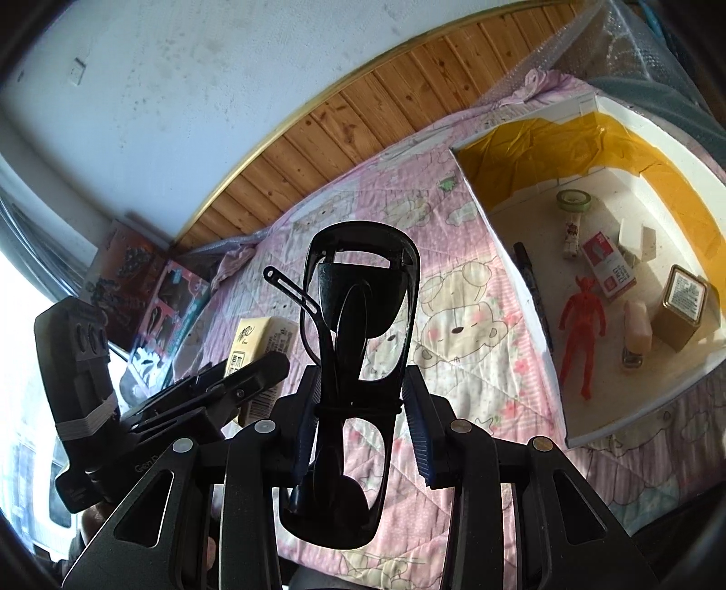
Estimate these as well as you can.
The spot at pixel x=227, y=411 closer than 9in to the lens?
Yes
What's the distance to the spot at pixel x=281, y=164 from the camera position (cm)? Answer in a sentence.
The camera is separated from the spot at pixel x=281, y=164 by 66.9cm.
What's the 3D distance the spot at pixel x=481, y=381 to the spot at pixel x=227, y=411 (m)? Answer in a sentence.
The vector from the spot at pixel x=481, y=381 to the spot at pixel x=227, y=411 has a length of 0.224m.
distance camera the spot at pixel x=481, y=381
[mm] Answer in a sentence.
The estimated depth of the spot at pixel x=481, y=381 from the camera is 246mm.
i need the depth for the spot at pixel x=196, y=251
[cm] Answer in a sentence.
The distance between the lens and the spot at pixel x=196, y=251 is 92.0cm.
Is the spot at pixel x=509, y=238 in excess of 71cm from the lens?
No
